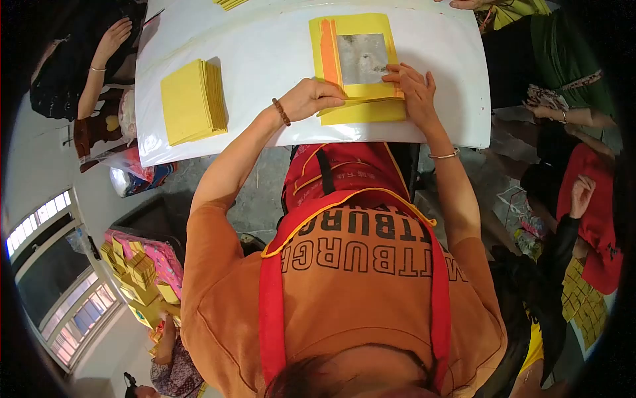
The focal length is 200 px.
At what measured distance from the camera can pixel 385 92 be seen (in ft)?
1.02

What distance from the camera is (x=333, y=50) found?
0.989 feet

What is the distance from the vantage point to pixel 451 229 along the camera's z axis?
29.5cm

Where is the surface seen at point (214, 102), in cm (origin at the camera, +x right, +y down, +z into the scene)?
(-21.8, -20.8, 35.1)

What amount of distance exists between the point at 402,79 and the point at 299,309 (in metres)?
0.34

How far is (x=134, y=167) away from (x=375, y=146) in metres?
1.29

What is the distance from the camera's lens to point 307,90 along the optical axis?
27.6cm

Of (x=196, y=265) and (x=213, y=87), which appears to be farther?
(x=213, y=87)

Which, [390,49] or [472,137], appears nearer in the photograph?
[390,49]

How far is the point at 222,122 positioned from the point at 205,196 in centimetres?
19.5

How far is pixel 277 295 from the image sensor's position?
0.17 m

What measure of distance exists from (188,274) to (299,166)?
0.51 m

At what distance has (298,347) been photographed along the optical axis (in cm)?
13.1

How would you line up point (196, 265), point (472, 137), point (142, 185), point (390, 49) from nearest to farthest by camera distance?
point (196, 265) < point (390, 49) < point (472, 137) < point (142, 185)

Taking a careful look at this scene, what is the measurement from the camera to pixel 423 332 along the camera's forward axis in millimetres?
131

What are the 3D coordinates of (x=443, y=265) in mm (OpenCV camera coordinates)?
(129, 66, 174)

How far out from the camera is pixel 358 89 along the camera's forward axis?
32.5 cm

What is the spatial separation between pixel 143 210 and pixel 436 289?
7.287ft

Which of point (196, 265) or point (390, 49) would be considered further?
point (390, 49)

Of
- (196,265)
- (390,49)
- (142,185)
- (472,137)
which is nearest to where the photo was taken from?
(196,265)

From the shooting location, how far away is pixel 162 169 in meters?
1.34

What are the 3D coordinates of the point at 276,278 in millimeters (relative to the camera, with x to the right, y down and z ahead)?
(-41, 75, 185)

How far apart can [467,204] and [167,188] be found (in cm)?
231.5
